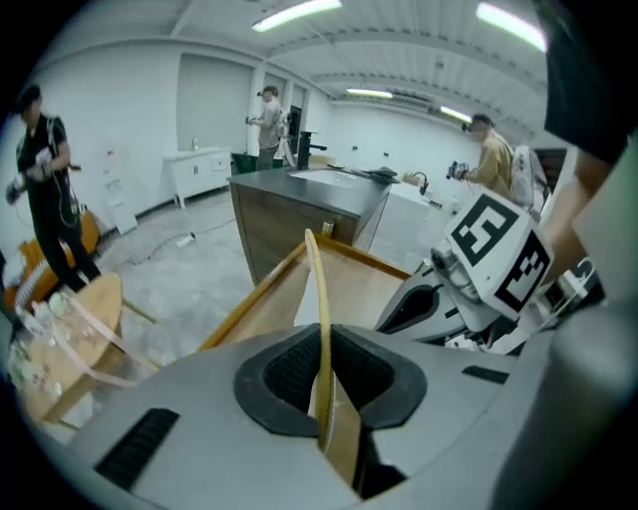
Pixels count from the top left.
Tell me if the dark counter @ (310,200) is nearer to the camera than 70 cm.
Yes.

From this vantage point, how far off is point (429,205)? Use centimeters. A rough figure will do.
129 cm.

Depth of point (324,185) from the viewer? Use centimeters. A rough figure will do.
44 cm.

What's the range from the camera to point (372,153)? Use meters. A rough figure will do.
4.21 m.

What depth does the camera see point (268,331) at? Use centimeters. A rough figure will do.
18 cm.

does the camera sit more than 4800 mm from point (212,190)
No.

